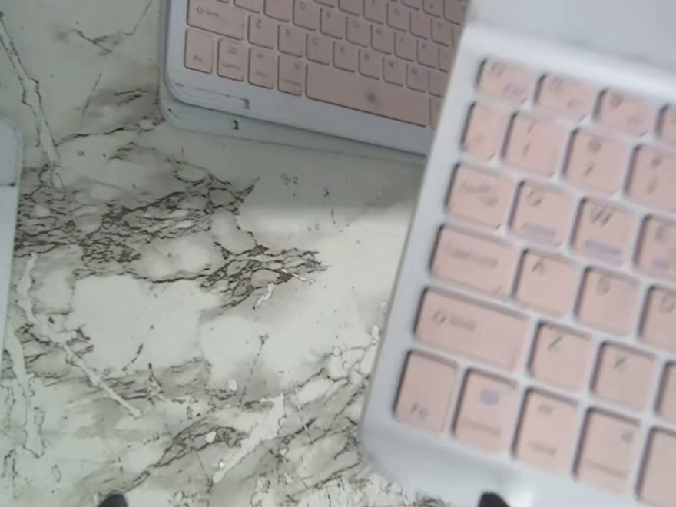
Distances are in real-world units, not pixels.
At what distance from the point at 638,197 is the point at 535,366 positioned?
0.051 meters

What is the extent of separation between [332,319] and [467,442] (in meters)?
0.140

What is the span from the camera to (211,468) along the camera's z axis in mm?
233

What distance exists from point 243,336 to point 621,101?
17.6 cm

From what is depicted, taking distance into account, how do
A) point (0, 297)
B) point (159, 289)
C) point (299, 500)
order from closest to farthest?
point (0, 297), point (159, 289), point (299, 500)

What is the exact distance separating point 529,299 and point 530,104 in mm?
50

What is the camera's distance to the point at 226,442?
23.8 cm

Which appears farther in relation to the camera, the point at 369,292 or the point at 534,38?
the point at 369,292

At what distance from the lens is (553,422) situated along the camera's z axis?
14.3 cm

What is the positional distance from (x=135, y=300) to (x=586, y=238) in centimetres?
17.6

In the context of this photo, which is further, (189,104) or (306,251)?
(306,251)

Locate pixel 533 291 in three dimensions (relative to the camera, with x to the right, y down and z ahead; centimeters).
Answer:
(5.1, 0.9, 14.3)

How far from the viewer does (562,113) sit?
145 mm

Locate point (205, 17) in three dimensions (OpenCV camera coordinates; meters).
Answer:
(-0.067, -0.111, 0.246)

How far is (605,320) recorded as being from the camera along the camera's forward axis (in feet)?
0.477

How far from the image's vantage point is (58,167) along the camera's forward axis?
0.209 m

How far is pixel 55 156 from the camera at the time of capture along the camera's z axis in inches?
8.24

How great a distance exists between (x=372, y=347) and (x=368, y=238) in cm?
5.6

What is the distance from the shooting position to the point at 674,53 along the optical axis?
14.5 centimetres

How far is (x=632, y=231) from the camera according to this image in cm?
14.6

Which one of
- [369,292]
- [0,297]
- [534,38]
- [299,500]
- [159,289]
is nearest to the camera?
[534,38]

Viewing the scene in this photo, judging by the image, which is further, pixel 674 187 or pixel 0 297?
pixel 0 297

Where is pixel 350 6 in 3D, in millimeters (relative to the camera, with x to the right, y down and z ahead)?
(7, -137, 300)
